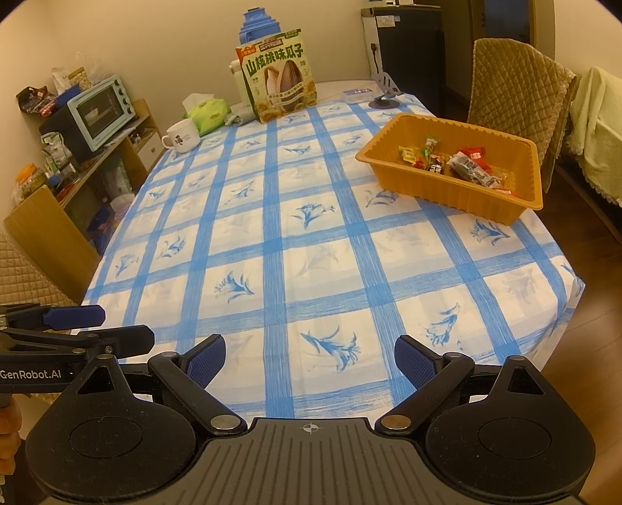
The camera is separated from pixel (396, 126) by 18.4 inches.
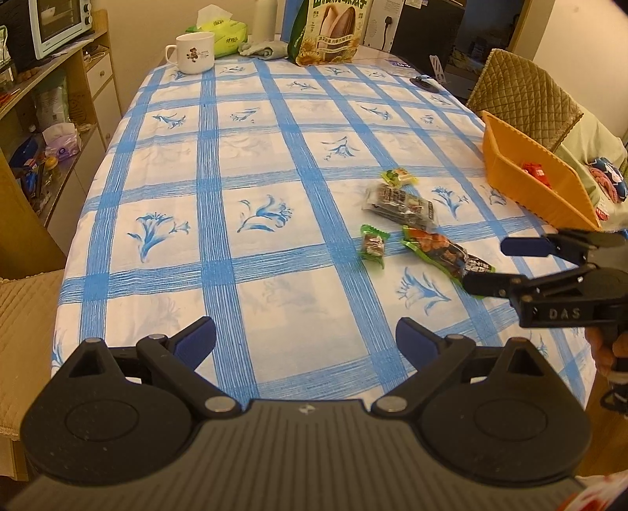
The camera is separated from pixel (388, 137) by 16.7 inches.
